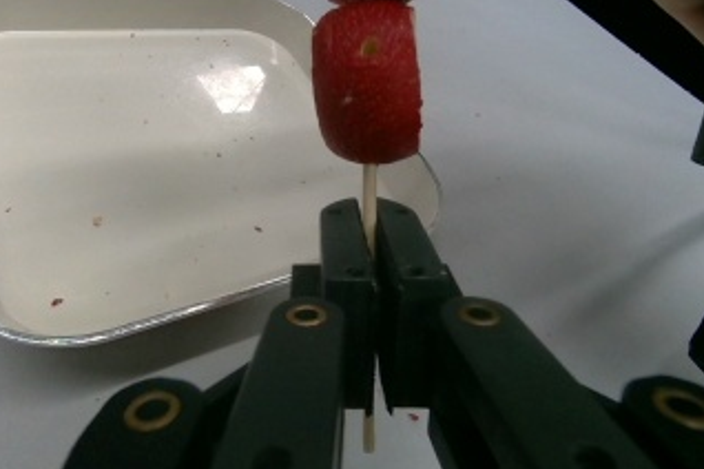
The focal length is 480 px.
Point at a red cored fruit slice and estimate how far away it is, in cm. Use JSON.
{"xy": [364, 60], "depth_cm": 7.6}
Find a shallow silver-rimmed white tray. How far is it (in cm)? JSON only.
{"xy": [136, 175], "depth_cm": 15.7}
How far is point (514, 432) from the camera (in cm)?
4.9
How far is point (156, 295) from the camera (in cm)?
13.4
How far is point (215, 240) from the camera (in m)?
0.151
